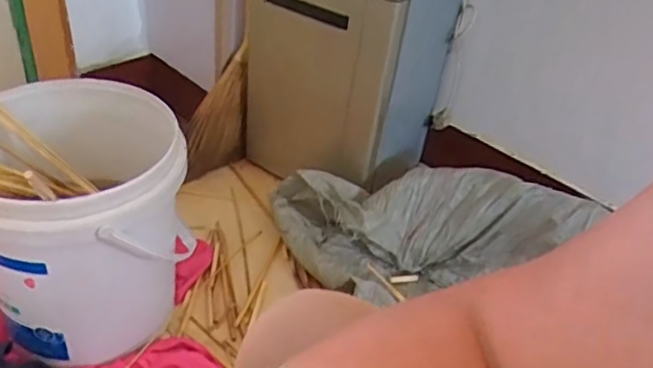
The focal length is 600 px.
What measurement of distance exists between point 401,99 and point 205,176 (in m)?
0.410

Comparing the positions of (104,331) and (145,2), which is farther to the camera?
(145,2)

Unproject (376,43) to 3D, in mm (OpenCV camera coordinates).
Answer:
(77, -216, 925)

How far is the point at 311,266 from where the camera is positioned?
0.972m

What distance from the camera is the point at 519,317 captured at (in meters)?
0.294

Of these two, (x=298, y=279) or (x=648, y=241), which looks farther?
(x=298, y=279)

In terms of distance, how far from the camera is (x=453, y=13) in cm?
99.7

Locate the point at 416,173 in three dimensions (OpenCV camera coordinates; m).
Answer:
(0.150, -0.018, 1.010)

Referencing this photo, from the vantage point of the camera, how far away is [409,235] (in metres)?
1.002

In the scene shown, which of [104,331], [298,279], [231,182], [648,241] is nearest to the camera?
[648,241]

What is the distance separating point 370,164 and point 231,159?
30.0cm

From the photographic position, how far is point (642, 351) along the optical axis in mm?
239

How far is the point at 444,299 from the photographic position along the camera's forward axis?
322 mm

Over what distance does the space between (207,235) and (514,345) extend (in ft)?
2.728

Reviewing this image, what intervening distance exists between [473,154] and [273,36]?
17.45 inches

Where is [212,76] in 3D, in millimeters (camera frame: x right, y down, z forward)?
(-229, -216, 1196)

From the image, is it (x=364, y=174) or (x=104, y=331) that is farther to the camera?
(x=364, y=174)

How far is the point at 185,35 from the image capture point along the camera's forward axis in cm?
119.2

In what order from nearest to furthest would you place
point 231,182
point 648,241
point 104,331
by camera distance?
1. point 648,241
2. point 104,331
3. point 231,182

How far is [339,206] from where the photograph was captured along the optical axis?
1.002 metres

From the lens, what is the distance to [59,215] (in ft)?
2.137

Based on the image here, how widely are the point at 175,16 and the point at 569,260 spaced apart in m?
1.060

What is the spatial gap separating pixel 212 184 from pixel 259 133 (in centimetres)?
15.4
